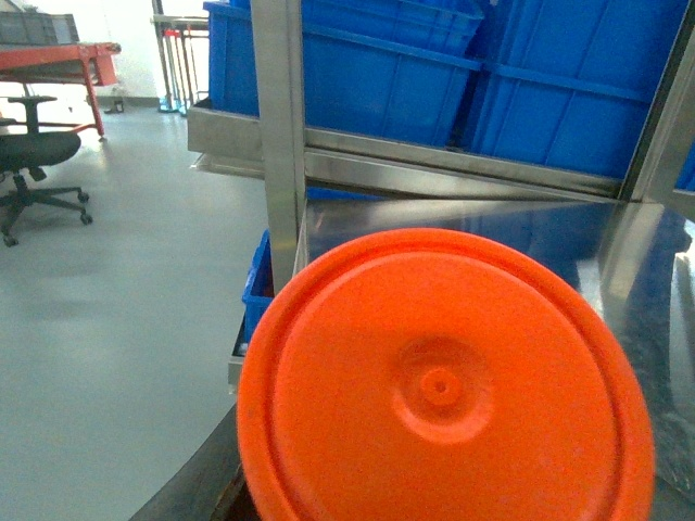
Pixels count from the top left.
Distance from the spot at 329,86 to the round orange plastic disc at 444,391?
A) 1432 mm
B) 787 mm
Answer: B
What is the Euclidean distance between the spot at 465,465 and the spot at 405,221?
A) 1126 mm
B) 332 mm
C) 611 mm
D) 180 mm
Answer: C
Tell me which of the spot at 515,50 and the spot at 465,465 is more distant from the lens.
A) the spot at 515,50
B) the spot at 465,465
Answer: A
Give the depth of the round orange plastic disc at 444,391 relative to the camera.
A) 139 mm
B) 67 mm
Answer: B
Please compute the straight-line distance between the spot at 391,304 and the spot at 387,352.
Answer: 8 mm
